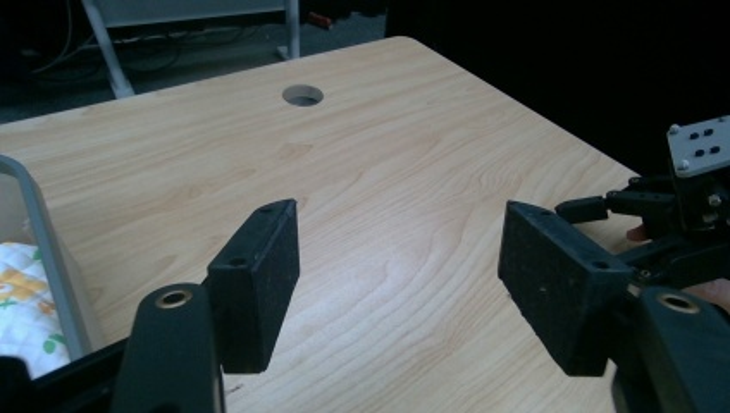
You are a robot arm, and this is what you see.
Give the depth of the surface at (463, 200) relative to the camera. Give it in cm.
36.3 cm
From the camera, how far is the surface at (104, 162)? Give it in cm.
34.2 cm
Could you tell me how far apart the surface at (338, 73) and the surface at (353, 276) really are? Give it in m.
0.316 m
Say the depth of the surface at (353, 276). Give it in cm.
29.2 cm
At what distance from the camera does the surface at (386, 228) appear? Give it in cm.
32.8 cm
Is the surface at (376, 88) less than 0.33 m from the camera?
no
